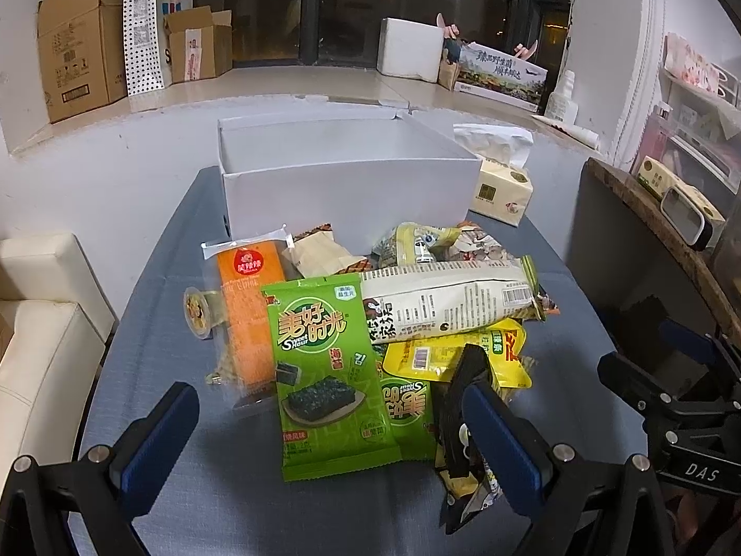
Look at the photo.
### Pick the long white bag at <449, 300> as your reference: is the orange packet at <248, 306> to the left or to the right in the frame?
Left

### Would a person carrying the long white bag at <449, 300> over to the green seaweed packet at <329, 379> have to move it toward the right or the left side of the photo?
Left

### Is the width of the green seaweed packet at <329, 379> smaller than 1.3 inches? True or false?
False

